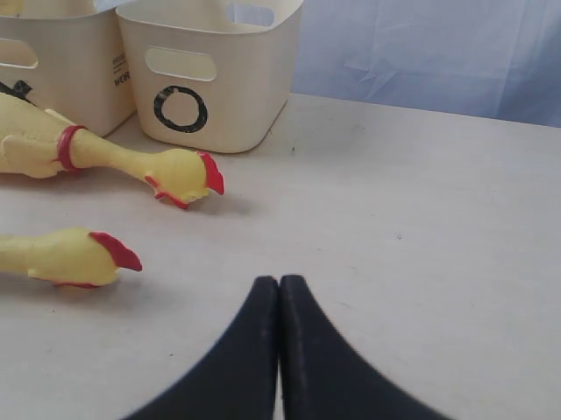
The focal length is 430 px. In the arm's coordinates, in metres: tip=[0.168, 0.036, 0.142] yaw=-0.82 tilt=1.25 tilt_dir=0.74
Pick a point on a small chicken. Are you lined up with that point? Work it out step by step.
Small chicken: at (76, 257)
Where the gripper would land if lowered straight down: below the picture
Offset right in the picture ≈ -0.130 m
Offset up in the picture ≈ 0.130 m
Picture right, in the arm's axes = (cos(yaw), sin(yaw)) = (cos(-0.82), sin(-0.82)) = (0.682, -0.731)
Picture up, in the arm's axes = (-sin(yaw), cos(yaw)) = (0.731, 0.682)
Move = offset right × picture right + offset up × picture up = -0.130 × (0.682, -0.731) + 0.130 × (0.731, 0.682) = (0.006, 0.184) m
New position = tip + move = (0.168, 0.036) + (0.006, 0.184) = (0.174, 0.220) m
Length of the move = √(0.006² + 0.184²) = 0.184 m
Lined up (within 0.02 m)? 0.184 ≥ 0.02, so no
